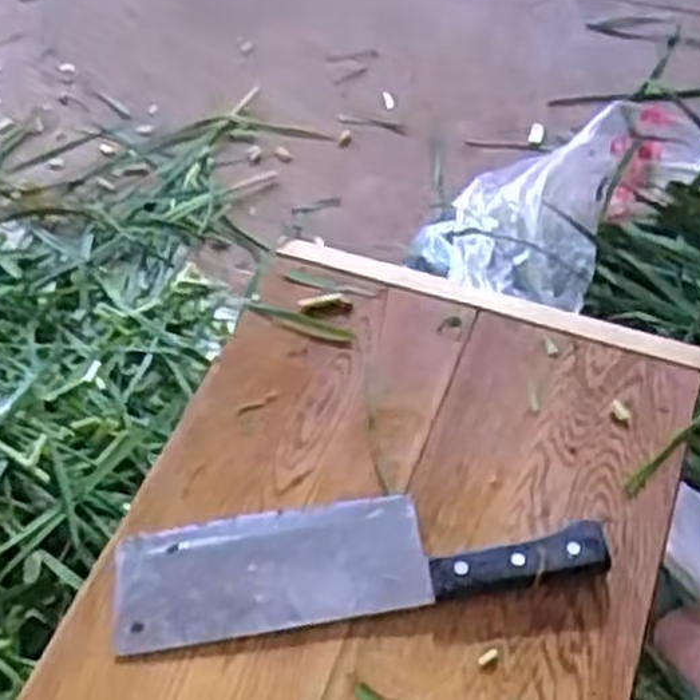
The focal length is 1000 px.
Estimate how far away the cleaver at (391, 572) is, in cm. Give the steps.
Edge pixels: (113, 604), (597, 522)
Actual span ≈ 27.5 cm
Span in the image = √((597 - 113)² + (604 - 522)²) = 491 px
Depth = focal length × actual span / span in the image = 1000 × 27.5 / 491 = 56.0 cm
